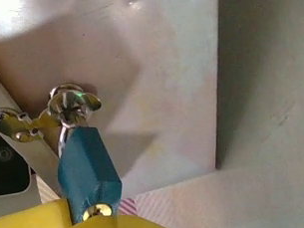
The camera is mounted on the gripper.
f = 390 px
(1) Is the clasp seen at (26, 122) further back in the scene than the small teal padlock seen at (86, 165)? Write 1 for yes and 0 for no.
Solution: 1
(2) How far into the scene is the spot at (105, 33), counting from the camera? Use cm. Round it.
Solution: 11 cm
(3) Find out if the spot at (78, 195) is farther than 6 cm from the camera
Write 1 for yes and 0 for no.
Solution: 1
(4) Which one is farther, camera-wise: the spot at (282, 151) or the spot at (179, 69)?
Solution: the spot at (282, 151)
(5) Checking: how far is the spot at (38, 125) from my camera right now? Use cm. Round it.
Solution: 13 cm
